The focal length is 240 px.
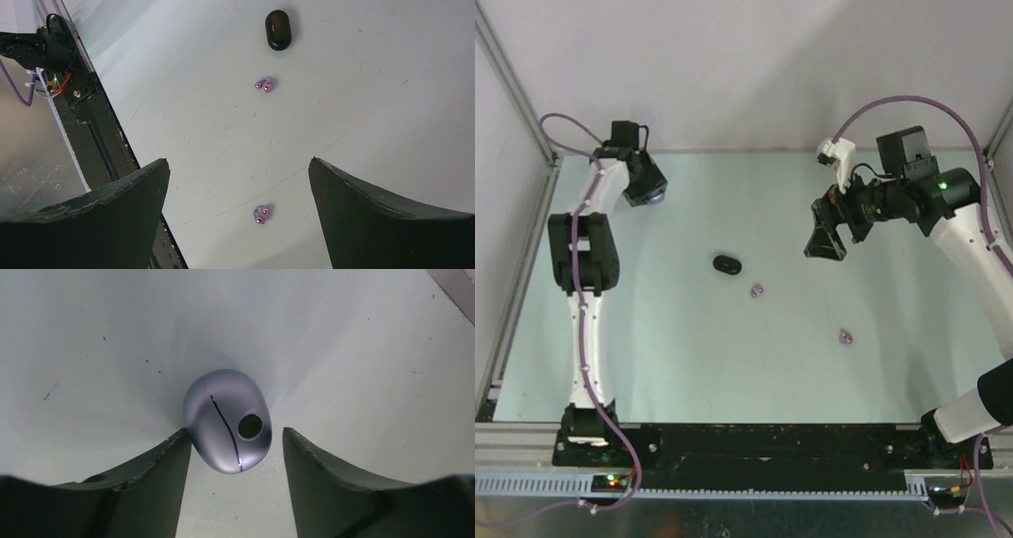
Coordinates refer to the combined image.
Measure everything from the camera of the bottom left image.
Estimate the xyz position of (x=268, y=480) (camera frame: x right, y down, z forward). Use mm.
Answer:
(22, 59, 184)

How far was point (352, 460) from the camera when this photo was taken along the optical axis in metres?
0.20

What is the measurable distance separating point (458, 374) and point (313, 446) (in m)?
0.19

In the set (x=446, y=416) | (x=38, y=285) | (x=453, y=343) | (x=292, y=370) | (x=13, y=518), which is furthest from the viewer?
(x=446, y=416)

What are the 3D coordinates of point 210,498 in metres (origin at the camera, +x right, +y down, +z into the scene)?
(-0.021, 0.069, 0.174)

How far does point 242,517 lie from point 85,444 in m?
0.12

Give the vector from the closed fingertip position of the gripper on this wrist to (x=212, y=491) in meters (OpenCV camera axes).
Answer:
(-0.018, 0.044, 0.023)

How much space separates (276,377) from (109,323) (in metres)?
0.10

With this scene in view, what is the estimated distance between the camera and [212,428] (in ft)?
0.41

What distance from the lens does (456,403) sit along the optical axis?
0.22 metres

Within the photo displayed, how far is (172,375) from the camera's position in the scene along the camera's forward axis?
0.14 metres

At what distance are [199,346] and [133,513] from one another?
9.3cm

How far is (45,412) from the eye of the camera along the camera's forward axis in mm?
124

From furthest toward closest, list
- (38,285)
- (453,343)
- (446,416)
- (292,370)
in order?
(446,416) > (453,343) > (292,370) > (38,285)

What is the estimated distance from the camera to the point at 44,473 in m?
0.14

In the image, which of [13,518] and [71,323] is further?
[71,323]

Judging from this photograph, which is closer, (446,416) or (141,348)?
(141,348)

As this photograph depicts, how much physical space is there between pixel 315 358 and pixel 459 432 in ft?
0.64

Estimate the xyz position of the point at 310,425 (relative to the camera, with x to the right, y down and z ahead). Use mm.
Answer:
(53, 16, 178)

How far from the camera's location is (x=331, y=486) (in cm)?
6.8

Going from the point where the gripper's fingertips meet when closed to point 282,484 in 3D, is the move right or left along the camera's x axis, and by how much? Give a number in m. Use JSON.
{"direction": "right", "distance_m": 0.035}

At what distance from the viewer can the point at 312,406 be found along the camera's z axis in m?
0.17

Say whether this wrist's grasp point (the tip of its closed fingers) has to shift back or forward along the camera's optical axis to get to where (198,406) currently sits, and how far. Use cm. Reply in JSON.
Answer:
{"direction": "back", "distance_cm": 2.3}

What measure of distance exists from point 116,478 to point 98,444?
3.02 inches

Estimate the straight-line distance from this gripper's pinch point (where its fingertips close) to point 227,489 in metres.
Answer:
0.05

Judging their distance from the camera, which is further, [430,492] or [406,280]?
[406,280]

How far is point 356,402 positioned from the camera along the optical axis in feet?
0.60
